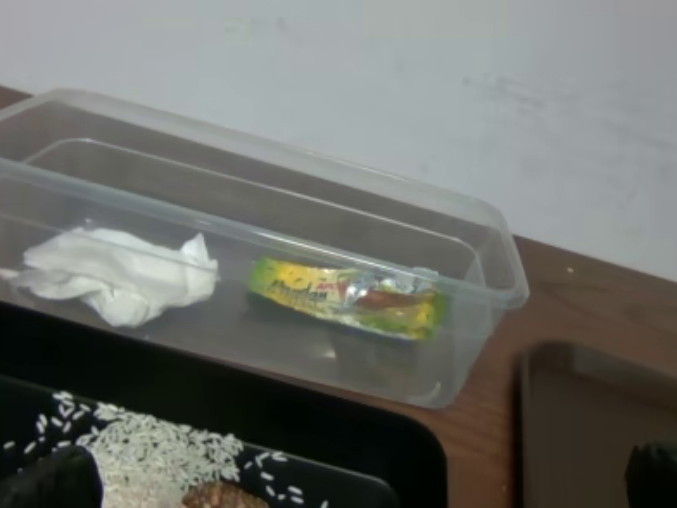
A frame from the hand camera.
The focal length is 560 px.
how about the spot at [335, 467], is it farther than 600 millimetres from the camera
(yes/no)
No
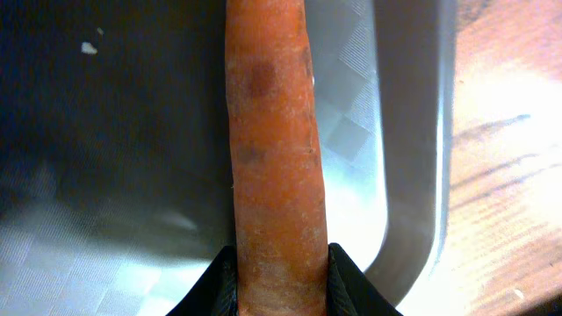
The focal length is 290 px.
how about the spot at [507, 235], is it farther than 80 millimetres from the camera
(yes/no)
Yes
